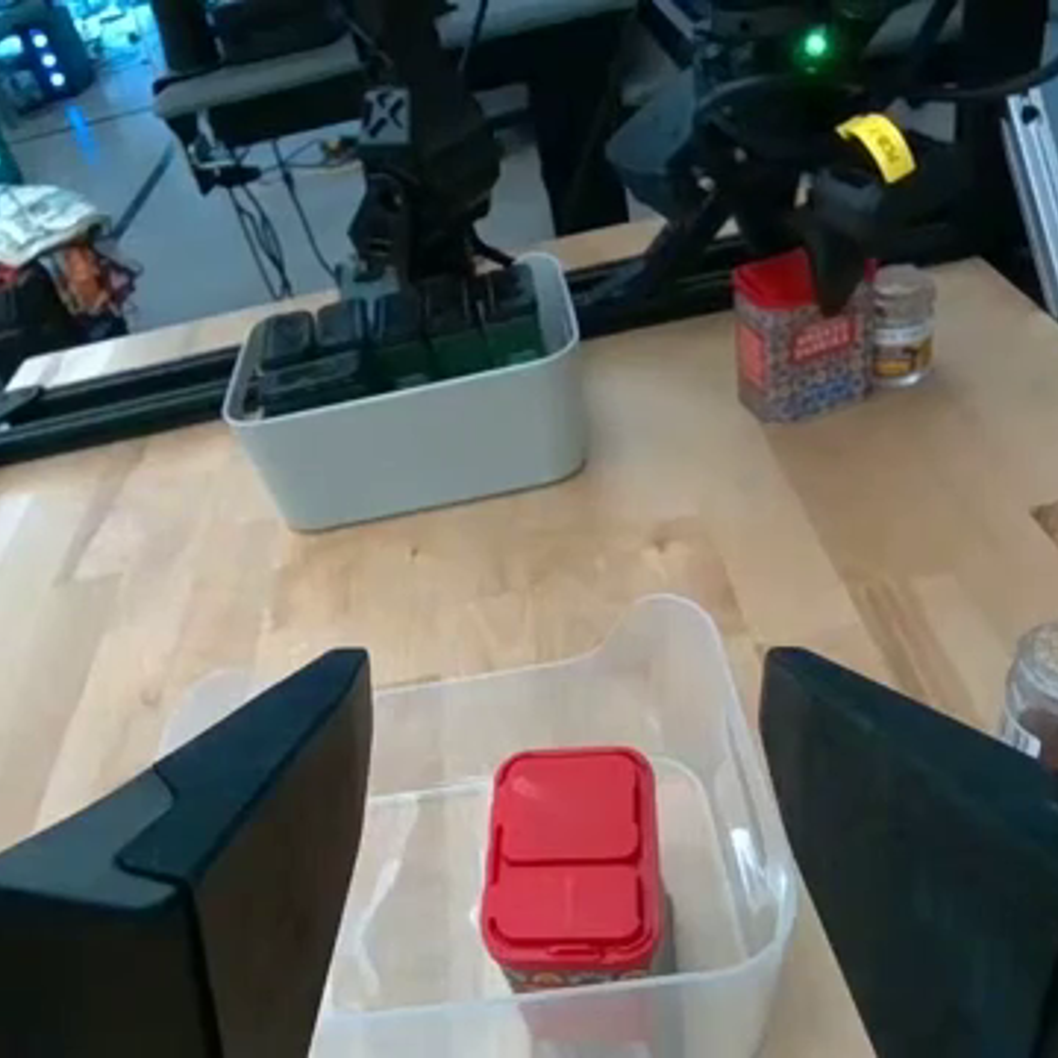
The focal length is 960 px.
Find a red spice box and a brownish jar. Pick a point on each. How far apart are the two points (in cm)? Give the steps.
Red spice box: pixel (571, 862), depth ≈ 26.0 cm
Brownish jar: pixel (897, 324), depth ≈ 51.6 cm
Offset across the image ≈ 28.9 cm
Depth offset = 51.6 − 26.0 = 25.6 cm
Straight-line distance = √(offset across the image² + depth offset²) = √(28.9² + 25.6²) = 38.6 cm
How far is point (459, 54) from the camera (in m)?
0.83
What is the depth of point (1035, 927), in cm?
6.1
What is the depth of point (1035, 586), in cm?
40.7
